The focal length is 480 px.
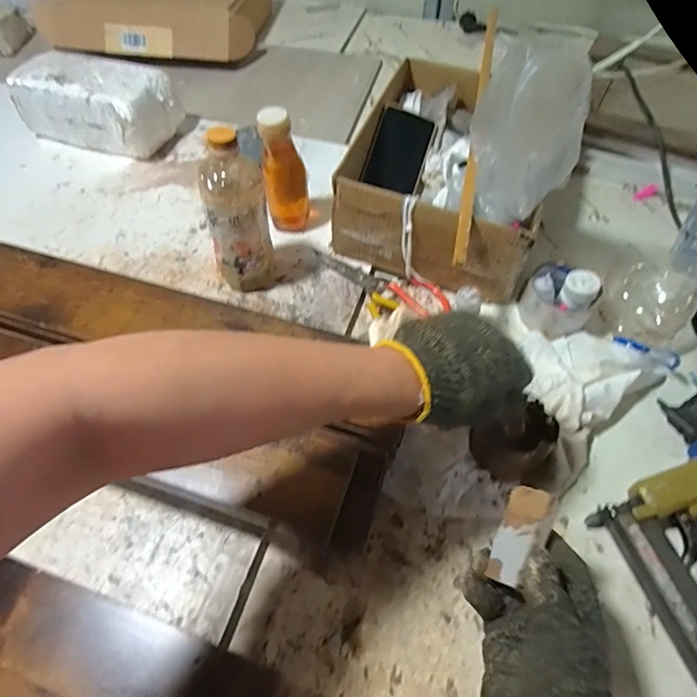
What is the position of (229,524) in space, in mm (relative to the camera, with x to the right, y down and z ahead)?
(-113, 168, 454)

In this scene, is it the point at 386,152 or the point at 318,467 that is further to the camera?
the point at 386,152

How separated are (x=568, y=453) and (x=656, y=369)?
162mm

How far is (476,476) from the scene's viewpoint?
1.589 ft

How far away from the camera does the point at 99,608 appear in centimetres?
39.0

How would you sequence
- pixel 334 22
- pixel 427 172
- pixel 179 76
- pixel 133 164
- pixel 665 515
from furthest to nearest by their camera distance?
pixel 334 22 → pixel 179 76 → pixel 133 164 → pixel 427 172 → pixel 665 515

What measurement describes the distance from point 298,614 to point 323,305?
351mm

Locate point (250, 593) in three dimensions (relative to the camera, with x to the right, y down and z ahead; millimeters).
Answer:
(-89, 222, 432)

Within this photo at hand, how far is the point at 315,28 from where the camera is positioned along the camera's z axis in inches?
42.54

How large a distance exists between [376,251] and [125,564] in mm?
453

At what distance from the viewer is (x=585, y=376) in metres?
0.55

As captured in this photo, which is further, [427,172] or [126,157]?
[126,157]

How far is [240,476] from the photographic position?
393 millimetres

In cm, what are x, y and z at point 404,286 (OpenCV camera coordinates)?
(7.7, -8.5, 65.4)

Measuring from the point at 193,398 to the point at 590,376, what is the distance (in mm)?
473

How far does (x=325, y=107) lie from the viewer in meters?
0.91

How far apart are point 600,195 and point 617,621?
60.3cm

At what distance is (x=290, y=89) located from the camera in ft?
3.03

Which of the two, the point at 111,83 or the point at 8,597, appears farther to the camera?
the point at 111,83

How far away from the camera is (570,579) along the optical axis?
0.32 meters

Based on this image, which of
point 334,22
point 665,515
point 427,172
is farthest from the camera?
point 334,22

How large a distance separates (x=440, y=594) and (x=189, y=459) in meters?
0.29

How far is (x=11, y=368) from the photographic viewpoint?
21.0 centimetres
